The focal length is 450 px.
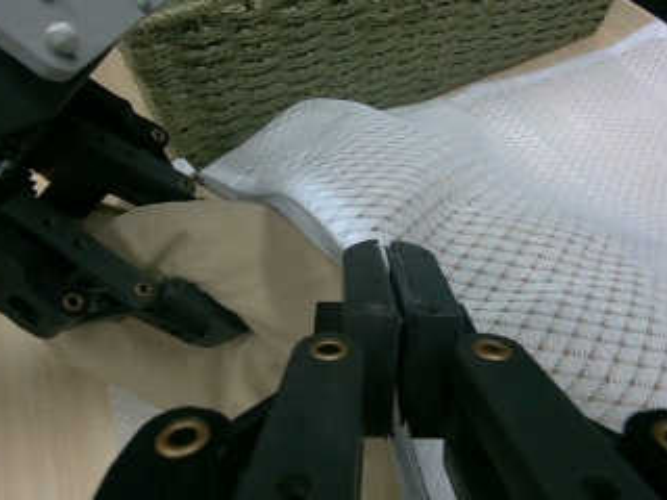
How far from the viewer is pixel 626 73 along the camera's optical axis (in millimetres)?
354

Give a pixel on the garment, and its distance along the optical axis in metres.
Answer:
(217, 259), 0.159 metres

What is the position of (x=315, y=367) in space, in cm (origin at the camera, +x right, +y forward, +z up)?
(-0.3, 6.7, -1.7)

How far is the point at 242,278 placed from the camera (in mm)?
159

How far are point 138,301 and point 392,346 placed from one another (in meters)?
0.097

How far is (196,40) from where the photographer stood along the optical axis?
0.217 m

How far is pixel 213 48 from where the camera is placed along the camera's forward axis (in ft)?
0.735

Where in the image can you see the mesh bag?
[580,209]

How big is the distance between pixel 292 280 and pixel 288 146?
0.120 meters

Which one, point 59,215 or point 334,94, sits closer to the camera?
point 59,215

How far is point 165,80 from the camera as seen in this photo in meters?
0.225

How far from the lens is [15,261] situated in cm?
12.7

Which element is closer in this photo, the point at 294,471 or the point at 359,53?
the point at 294,471

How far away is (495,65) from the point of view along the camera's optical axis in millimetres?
355

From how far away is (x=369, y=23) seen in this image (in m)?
0.262

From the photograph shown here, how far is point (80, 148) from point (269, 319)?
0.296 ft

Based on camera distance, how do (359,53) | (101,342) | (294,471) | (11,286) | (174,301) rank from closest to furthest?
(294,471) < (11,286) < (174,301) < (101,342) < (359,53)

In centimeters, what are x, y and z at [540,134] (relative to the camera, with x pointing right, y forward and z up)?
(15.1, 32.4, 8.4)

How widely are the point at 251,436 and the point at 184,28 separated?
0.201 m
